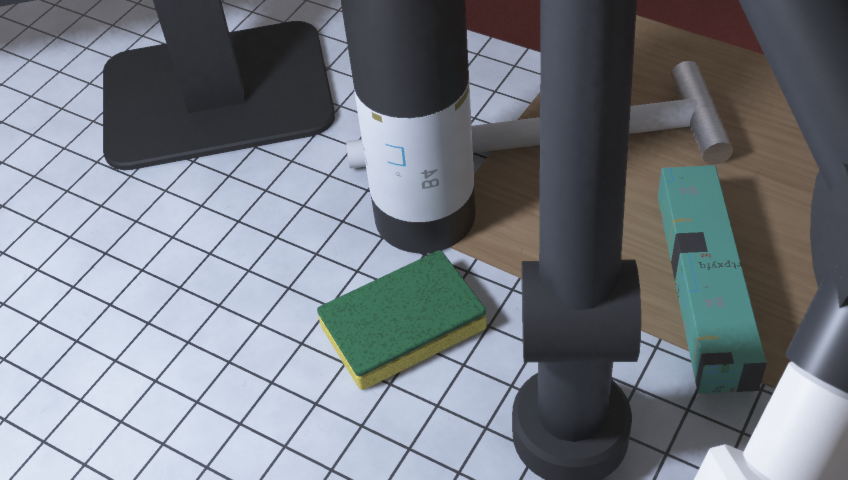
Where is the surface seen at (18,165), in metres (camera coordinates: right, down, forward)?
(-0.382, -0.070, 1.017)

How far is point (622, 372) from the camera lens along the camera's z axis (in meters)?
0.822

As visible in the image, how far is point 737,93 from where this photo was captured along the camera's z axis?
1010mm

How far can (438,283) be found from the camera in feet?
2.815

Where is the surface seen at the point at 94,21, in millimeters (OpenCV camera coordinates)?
(-353, -234, 1155)

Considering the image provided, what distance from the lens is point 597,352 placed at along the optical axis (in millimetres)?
651

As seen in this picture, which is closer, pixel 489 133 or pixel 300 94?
pixel 489 133

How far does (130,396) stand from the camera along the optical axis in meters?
0.838

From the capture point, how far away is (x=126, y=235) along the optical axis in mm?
949

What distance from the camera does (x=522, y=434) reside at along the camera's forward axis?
0.755 m

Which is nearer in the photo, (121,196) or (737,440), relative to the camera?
(737,440)

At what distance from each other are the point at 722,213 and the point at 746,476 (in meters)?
0.444

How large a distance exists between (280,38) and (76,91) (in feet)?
0.691

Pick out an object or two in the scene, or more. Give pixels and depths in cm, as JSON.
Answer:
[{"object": "box", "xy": [710, 282], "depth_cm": 82.2}]

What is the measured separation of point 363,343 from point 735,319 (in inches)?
10.98

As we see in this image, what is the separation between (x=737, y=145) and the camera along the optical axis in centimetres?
96.6

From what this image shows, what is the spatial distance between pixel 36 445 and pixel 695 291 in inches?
20.16
